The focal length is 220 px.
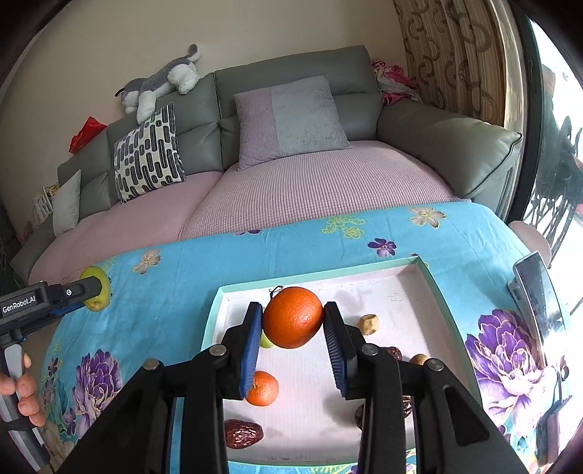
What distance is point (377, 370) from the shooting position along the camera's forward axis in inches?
2.66

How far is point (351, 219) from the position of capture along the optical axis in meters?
0.41

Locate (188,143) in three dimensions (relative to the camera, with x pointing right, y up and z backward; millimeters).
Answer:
(-472, 498, -878)

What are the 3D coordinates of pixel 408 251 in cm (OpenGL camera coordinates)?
(19.1, 0.0, -32.6)

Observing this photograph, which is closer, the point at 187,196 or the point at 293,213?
the point at 293,213

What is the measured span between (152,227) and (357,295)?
0.61 m

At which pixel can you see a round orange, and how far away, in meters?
(292, 316), 0.110 meters

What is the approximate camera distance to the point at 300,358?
0.773ft

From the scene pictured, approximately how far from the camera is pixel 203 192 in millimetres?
781

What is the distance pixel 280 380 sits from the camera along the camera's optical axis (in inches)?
8.63

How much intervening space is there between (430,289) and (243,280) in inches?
10.92

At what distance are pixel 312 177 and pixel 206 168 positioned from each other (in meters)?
0.61

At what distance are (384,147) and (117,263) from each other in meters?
0.93

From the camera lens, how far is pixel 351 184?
1.685 feet

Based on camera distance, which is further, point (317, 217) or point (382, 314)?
point (317, 217)

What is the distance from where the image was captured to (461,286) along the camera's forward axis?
25.0 centimetres

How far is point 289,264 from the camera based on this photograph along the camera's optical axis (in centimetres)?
35.7

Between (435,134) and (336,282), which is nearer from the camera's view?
(336,282)
